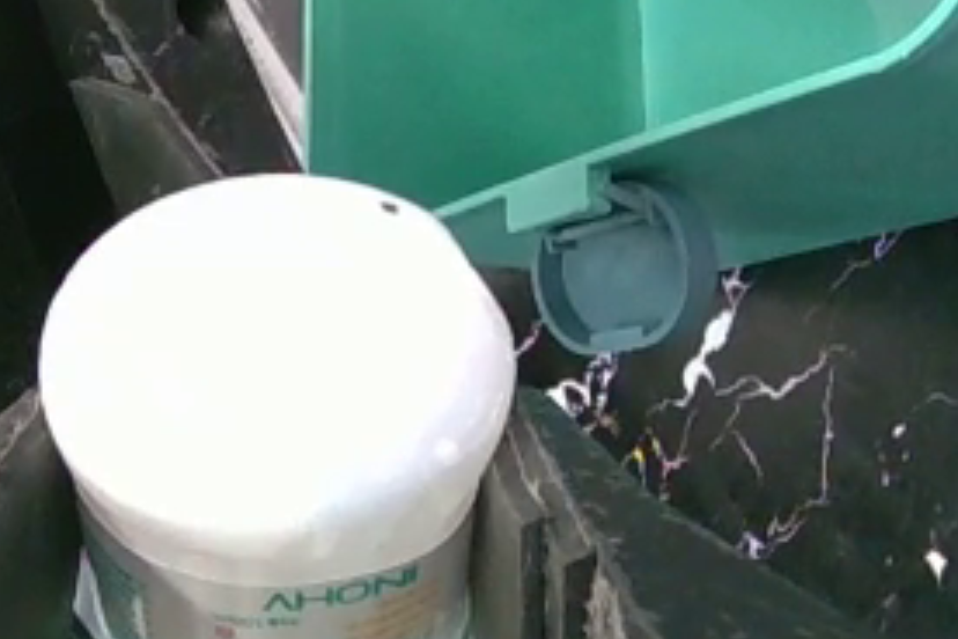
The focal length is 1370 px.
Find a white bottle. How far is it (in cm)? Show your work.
Location: (279, 352)
Edge pixels: (99, 579), (479, 471)
Size in the image = sqrt((479 - 99)**2 + (579 - 471)**2) = 395 px
Physical size ~ 3.7 cm
Depth = focal length * physical size / size in the image = 1370 * 3.7 / 395 = 12.8 cm
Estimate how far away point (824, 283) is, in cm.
37.6
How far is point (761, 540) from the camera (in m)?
0.386
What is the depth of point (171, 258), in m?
0.135
